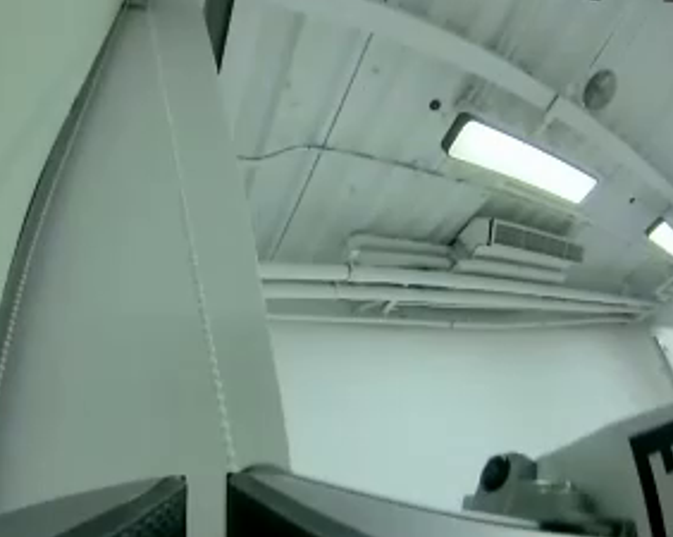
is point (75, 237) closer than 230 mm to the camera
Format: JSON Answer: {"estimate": false}
